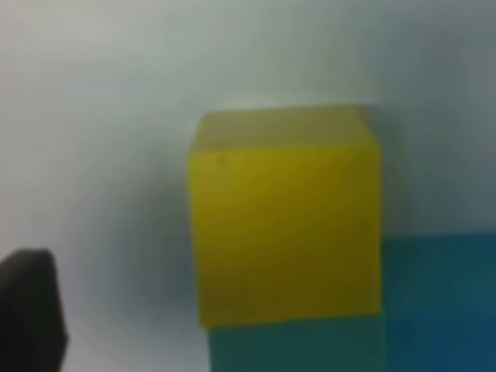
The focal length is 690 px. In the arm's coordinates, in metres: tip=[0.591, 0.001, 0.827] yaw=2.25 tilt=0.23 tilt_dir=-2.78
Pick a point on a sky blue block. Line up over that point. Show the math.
Sky blue block: at (469, 309)
Going straight down, the gripper lands at: (285, 222)
Error right in the image ~ 0.042 m
Error up in the image ~ -0.023 m
Image right, in the arm's axes = (cos(yaw), sin(yaw)) = (cos(2.25), sin(2.25)) = (-0.628, 0.778)
Image up, in the arm's axes = (-sin(yaw), cos(yaw)) = (-0.778, -0.628)
Move = error right * image right + error up * image up = 0.042 * (-0.628, 0.778) + (-0.023) * (-0.778, -0.628) = (-0.008, 0.047) m
Target = tip + move = (0.591, 0.001) + (-0.008, 0.047) = (0.583, 0.048) m
Distance to move = sqrt((-0.008)**2 + 0.047**2) = 0.048 m
Lined up before moving (within 0.02 m)? 0.048 >= 0.02, so no
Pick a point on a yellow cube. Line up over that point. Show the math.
Yellow cube: at (285, 179)
Going straight down, the gripper lands at: (285, 222)
Error right in the image ~ 0.000 m
Error up in the image ~ 0.009 m
Image right, in the arm's axes = (cos(yaw), sin(yaw)) = (cos(2.25), sin(2.25)) = (-0.628, 0.778)
Image up, in the arm's axes = (-sin(yaw), cos(yaw)) = (-0.778, -0.628)
Move = error right * image right + error up * image up = 0.000 * (-0.628, 0.778) + 0.009 * (-0.778, -0.628) = (-0.007, -0.006) m
Target = tip + move = (0.591, 0.001) + (-0.007, -0.006) = (0.584, -0.005) m
Distance to move = sqrt((-0.007)**2 + (-0.006)**2) = 0.009 m
Lined up before moving (within 0.02 m)? 0.009 < 0.02, so yes
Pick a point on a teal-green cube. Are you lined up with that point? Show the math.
Teal-green cube: at (347, 344)
Going straight down, the gripper lands at: (285, 222)
Error right in the image ~ 0.014 m
Error up in the image ~ -0.028 m
Image right, in the arm's axes = (cos(yaw), sin(yaw)) = (cos(2.25), sin(2.25)) = (-0.628, 0.778)
Image up, in the arm's axes = (-sin(yaw), cos(yaw)) = (-0.778, -0.628)
Move = error right * image right + error up * image up = 0.014 * (-0.628, 0.778) + (-0.028) * (-0.778, -0.628) = (0.013, 0.028) m
Target = tip + move = (0.591, 0.001) + (0.013, 0.028) = (0.604, 0.029) m
Distance to move = sqrt(0.013**2 + 0.028**2) = 0.031 m
Lined up (within 0.02 m)? 0.031 >= 0.02, so no
